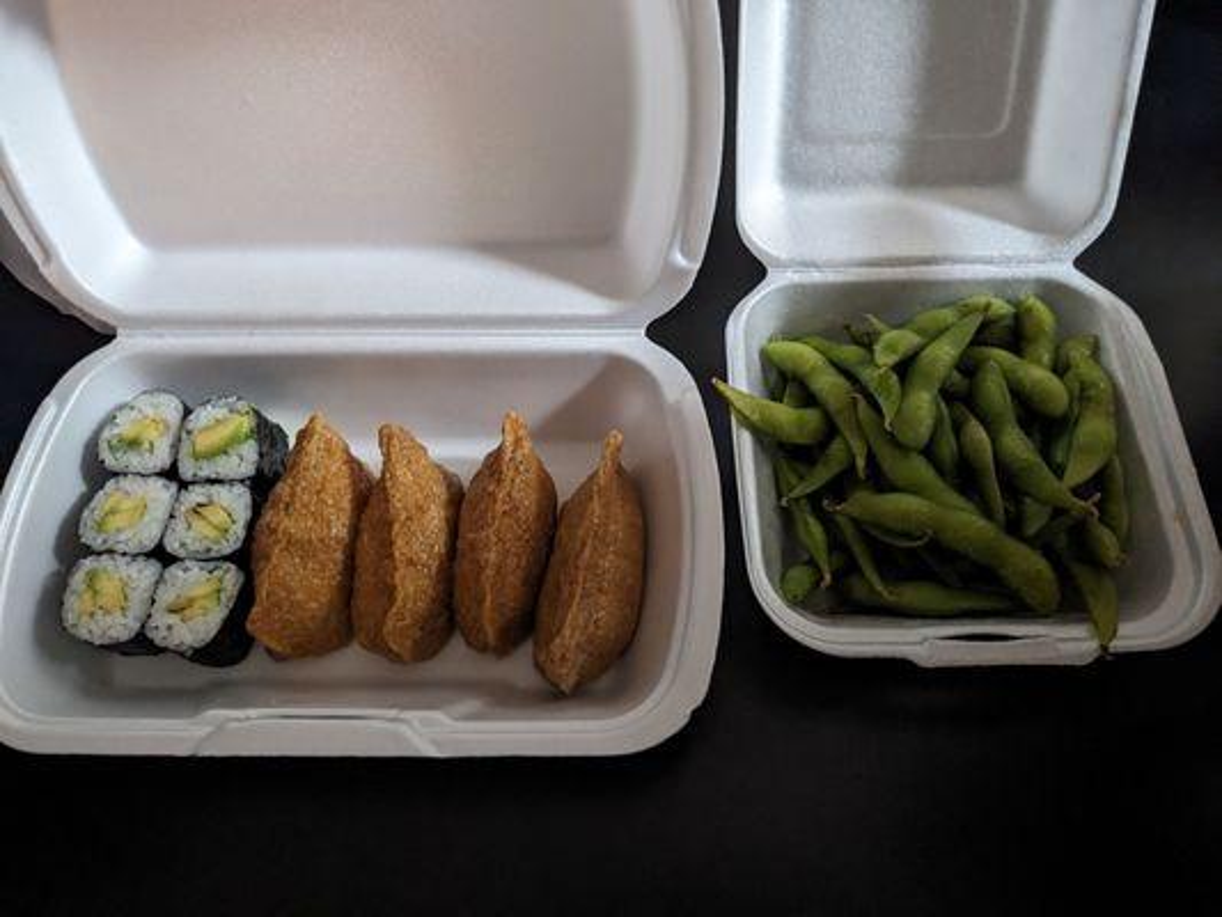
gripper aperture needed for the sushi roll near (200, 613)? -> 3.3 centimetres
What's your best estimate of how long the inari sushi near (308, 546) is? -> 7.4 centimetres
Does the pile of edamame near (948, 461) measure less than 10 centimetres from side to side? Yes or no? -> no
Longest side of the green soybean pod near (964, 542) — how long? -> 6.7 centimetres
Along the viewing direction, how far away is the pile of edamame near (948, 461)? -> 43.2 centimetres
